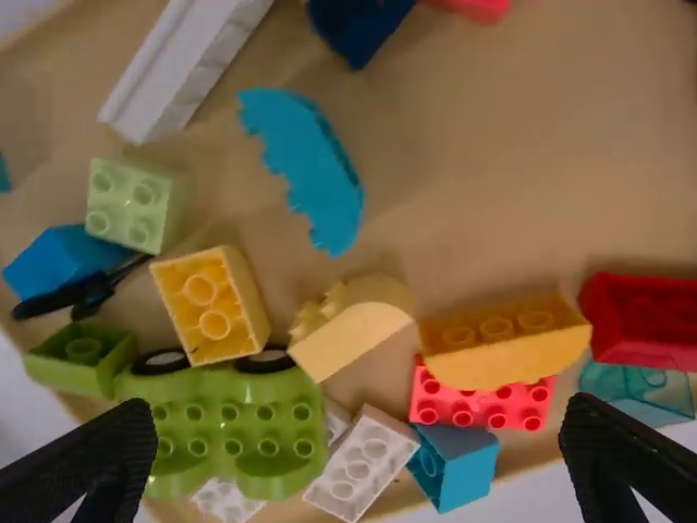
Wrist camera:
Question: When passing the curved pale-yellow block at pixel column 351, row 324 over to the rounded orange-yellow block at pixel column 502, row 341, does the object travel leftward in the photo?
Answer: no

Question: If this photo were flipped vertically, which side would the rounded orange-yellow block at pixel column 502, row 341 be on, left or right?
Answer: right

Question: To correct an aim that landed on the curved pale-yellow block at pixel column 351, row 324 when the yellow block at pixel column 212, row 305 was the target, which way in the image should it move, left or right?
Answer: left

